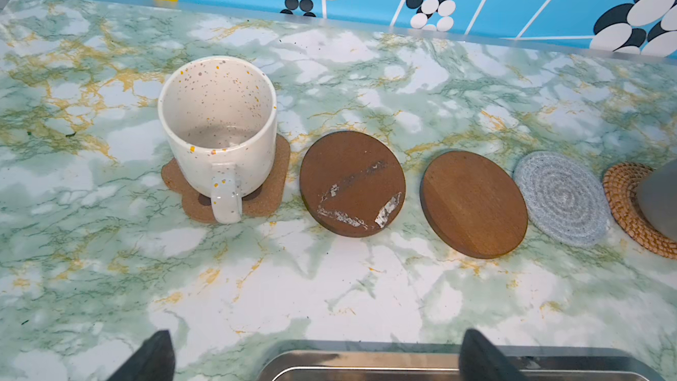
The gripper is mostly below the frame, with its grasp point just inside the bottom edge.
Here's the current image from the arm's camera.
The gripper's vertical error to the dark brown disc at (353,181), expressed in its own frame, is 9.5 cm down.
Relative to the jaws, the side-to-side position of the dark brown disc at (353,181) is 4.2 cm to the right.
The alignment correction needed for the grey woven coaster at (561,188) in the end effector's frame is 27.4 cm to the right and 11.8 cm down.
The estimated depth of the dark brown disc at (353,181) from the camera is 34.8 cm.
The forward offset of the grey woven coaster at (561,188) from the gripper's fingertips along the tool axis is 25.6 cm.
